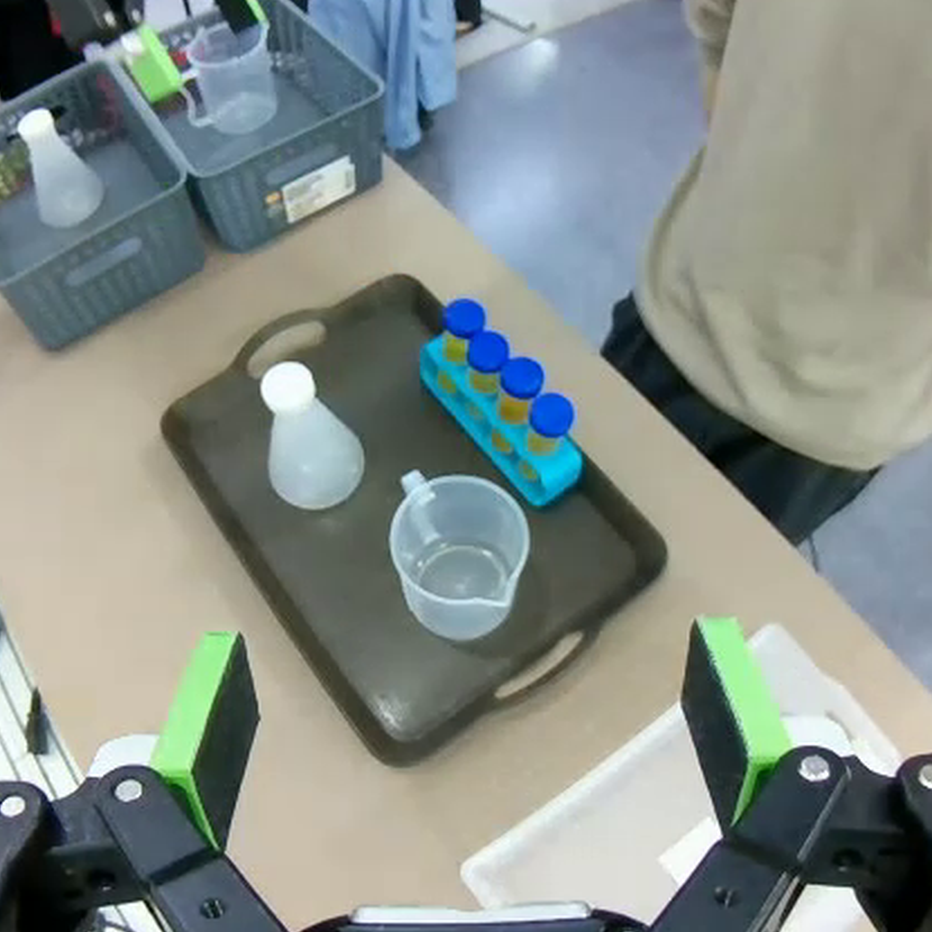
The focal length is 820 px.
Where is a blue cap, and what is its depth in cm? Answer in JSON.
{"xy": [463, 320], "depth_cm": 65.1}
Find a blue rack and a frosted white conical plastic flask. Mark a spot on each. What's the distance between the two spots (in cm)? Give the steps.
Blue rack: pixel (542, 477), depth ≈ 64.6 cm
Frosted white conical plastic flask: pixel (313, 459), depth ≈ 64.3 cm
Gap in the image plane ≈ 18.3 cm
Depth gap = 64.6 - 64.3 = 0.3 cm
Straight-line distance = √(gap in the image plane² + depth gap²) = √(18.3² + 0.3²) = 18.3 cm
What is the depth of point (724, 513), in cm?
68.2
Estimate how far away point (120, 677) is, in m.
0.62
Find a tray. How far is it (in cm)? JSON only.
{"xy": [407, 688], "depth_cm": 61.1}
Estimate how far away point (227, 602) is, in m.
0.65
